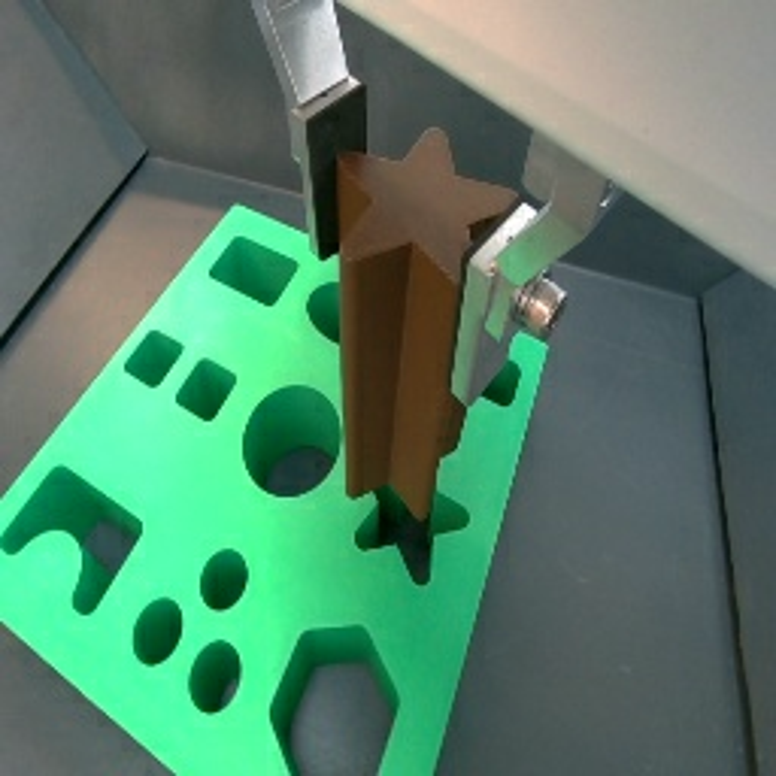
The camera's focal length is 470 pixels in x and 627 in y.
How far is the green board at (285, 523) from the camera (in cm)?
23.7
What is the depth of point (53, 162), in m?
0.390
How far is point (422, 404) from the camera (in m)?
0.155
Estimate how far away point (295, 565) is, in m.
0.222
